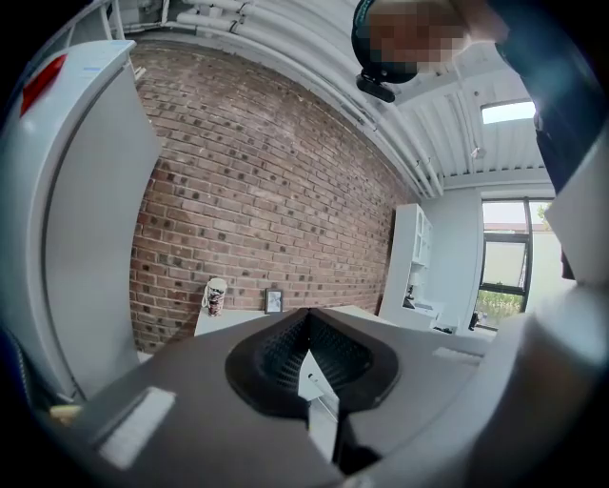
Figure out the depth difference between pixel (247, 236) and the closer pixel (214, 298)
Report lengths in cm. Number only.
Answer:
18.0
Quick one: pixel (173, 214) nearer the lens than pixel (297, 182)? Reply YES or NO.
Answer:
YES
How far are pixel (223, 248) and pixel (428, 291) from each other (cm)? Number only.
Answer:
279.5
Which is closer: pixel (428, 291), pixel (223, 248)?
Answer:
pixel (223, 248)
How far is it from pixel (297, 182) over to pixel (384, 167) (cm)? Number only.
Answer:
125.9
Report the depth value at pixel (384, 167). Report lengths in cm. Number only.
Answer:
147.5
